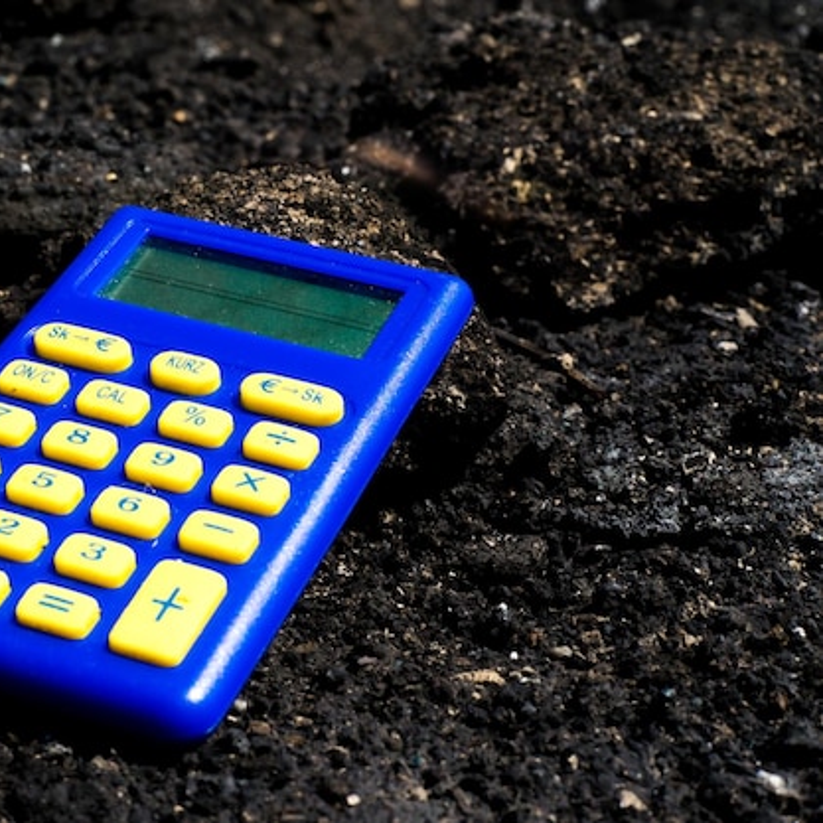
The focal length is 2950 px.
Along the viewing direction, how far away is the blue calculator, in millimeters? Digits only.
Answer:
390
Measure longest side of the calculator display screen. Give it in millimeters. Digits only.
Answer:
38
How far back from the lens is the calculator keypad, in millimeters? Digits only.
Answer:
384
